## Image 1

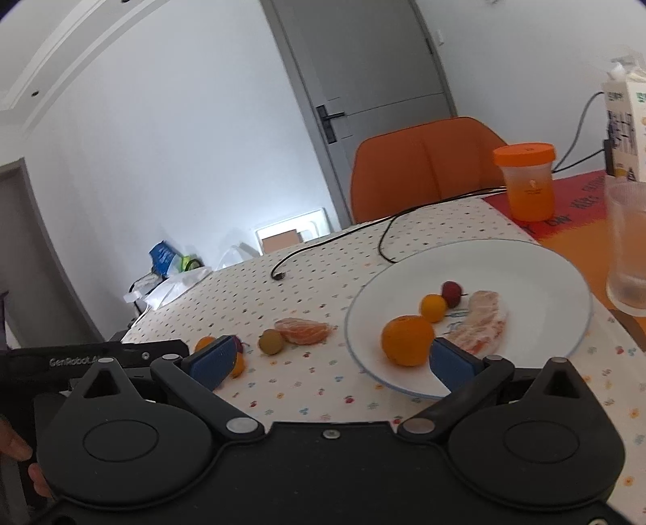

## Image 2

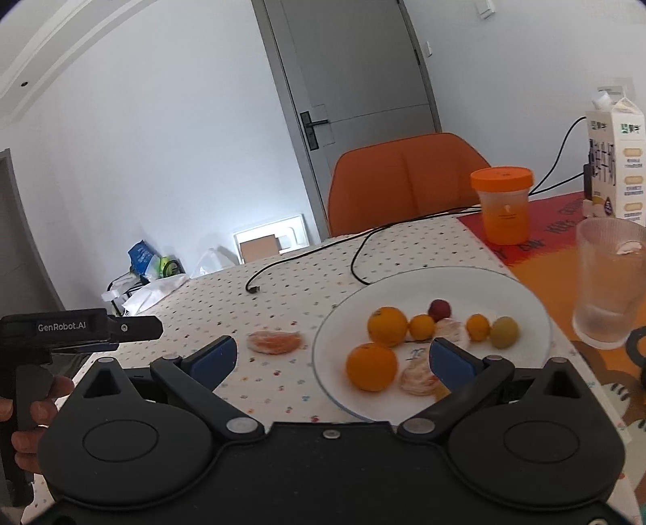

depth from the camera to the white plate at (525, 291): 9.4 in
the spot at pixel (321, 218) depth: 72.0 in
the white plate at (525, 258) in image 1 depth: 9.9 in
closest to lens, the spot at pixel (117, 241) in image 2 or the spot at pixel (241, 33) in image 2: the spot at pixel (241, 33) in image 2
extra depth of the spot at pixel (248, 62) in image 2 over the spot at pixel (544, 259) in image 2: 43.7 in
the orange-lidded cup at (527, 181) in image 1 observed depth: 13.9 in
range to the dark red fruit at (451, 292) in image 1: 10.3 in
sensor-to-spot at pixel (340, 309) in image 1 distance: 13.7 in
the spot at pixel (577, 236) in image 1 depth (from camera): 11.8 in
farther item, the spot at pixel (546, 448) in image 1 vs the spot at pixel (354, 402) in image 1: the spot at pixel (354, 402) in image 1
